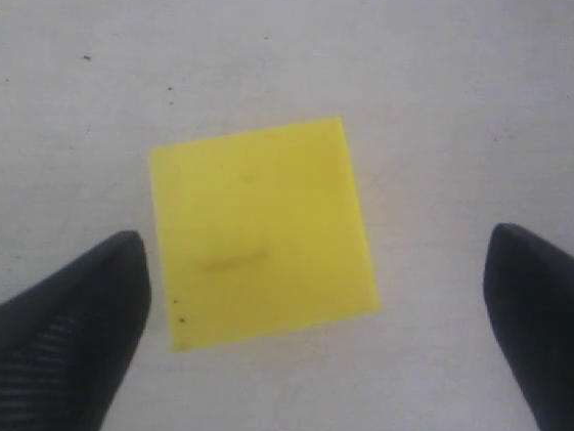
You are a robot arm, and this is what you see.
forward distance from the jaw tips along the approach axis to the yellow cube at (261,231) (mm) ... 31
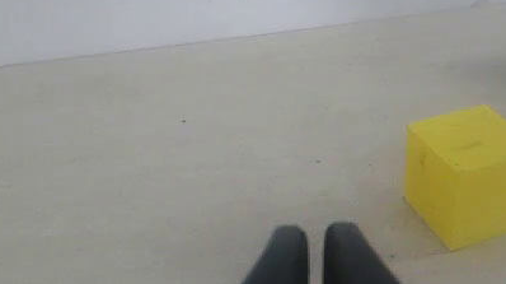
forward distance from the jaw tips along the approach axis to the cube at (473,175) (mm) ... 224
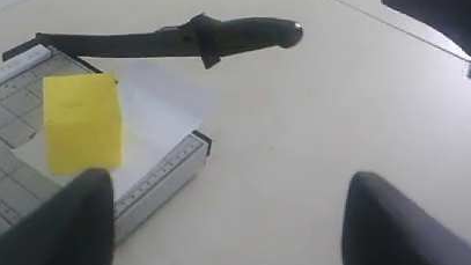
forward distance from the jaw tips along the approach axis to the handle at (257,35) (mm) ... 318
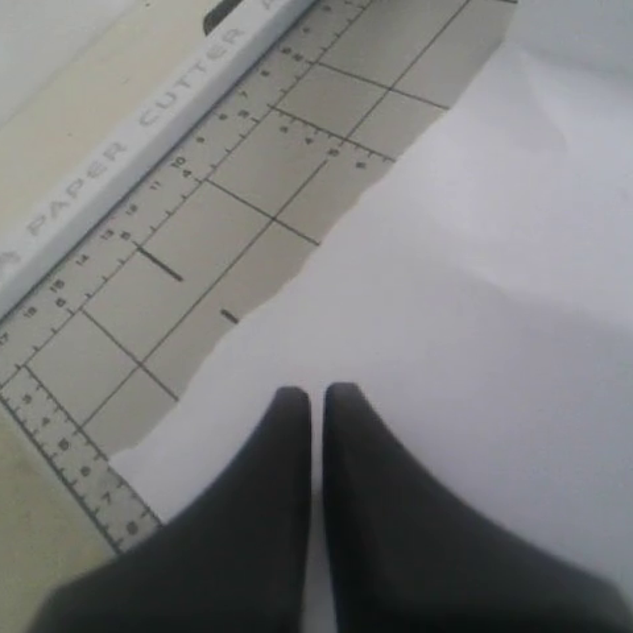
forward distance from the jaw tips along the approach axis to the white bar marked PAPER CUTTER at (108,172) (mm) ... 86
